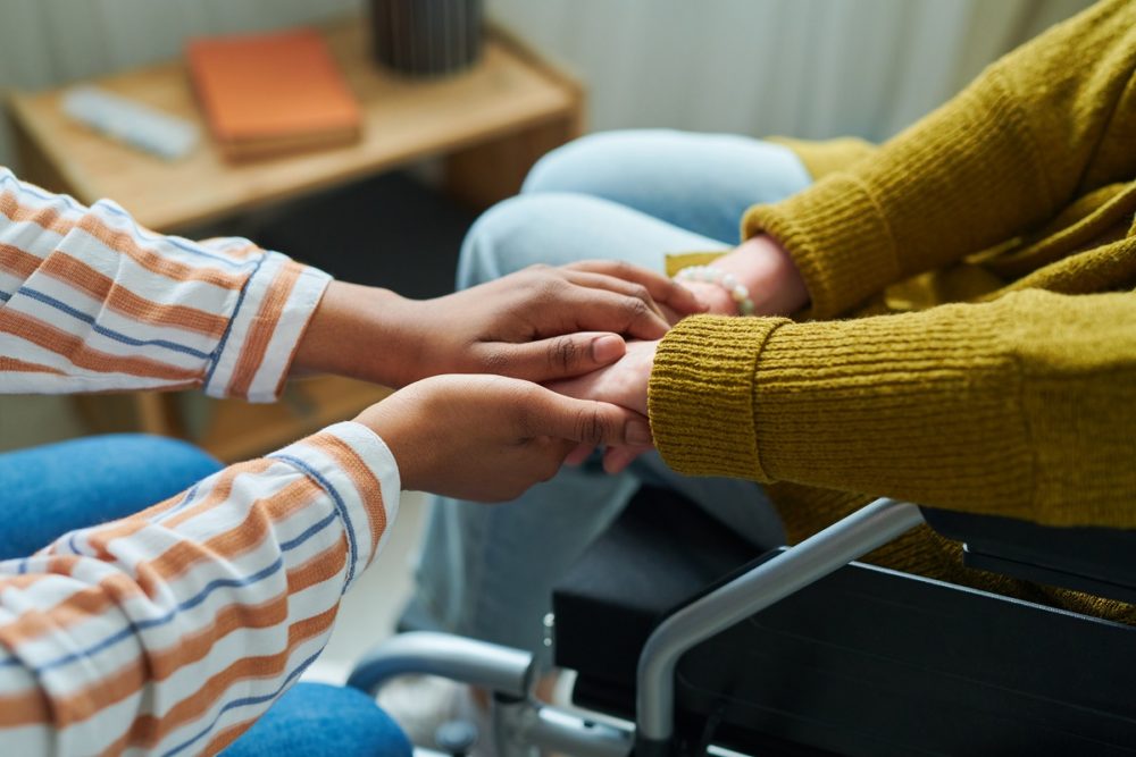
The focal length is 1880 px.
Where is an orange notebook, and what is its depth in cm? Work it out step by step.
Location: (273, 93)
Endpoints: (191, 70), (359, 116)
Apparent size = √((359 - 191)² + (116 - 70)²) = 174 px
True size ≈ 17.9 cm
Depth = focal length × true size / apparent size = 1880 × 17.9 / 174 = 193.4 cm
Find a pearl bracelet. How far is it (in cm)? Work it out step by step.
Location: (720, 282)
Endpoints: (684, 268), (752, 302)
Apparent size = √((752 - 684)² + (302 - 268)²) = 76 px
True size ≈ 5.5 cm
Depth = focal length × true size / apparent size = 1880 × 5.5 / 76 = 136.1 cm
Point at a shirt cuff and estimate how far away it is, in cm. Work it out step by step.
Location: (352, 485)
Endpoints: (328, 427), (379, 551)
Apparent size = √((379 - 328)² + (551 - 427)²) = 134 px
True size ≈ 7.9 cm
Depth = focal length × true size / apparent size = 1880 × 7.9 / 134 = 110.8 cm
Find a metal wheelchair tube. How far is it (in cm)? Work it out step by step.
Location: (751, 602)
Endpoints: (635, 695), (894, 499)
Apparent size = √((894 - 635)² + (695 - 499)²) = 325 px
True size ≈ 19.2 cm
Depth = focal length × true size / apparent size = 1880 × 19.2 / 325 = 111.1 cm
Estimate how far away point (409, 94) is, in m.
2.002
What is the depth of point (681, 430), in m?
1.124
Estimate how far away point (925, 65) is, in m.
2.158
